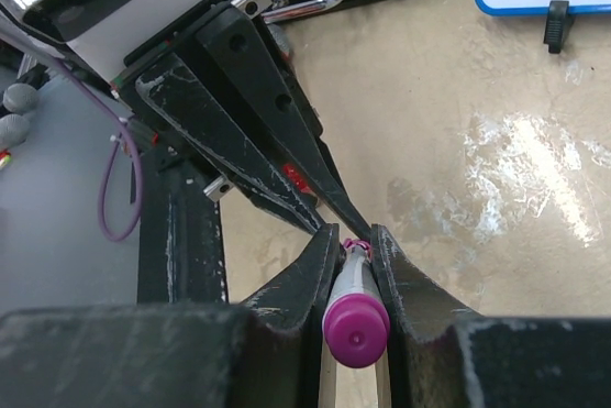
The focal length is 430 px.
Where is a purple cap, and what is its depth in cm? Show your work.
Pixel: (357, 323)
Opposite edges: (356, 294), (356, 367)
Size in pixels = 367 - 294 = 73 px
Physical size: about 1.3 cm
Distance = focal length * physical size / size in pixels = 430 * 1.3 / 73 = 7.7 cm
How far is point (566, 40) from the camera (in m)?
0.336
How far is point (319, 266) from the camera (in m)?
0.108
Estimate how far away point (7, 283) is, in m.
0.577
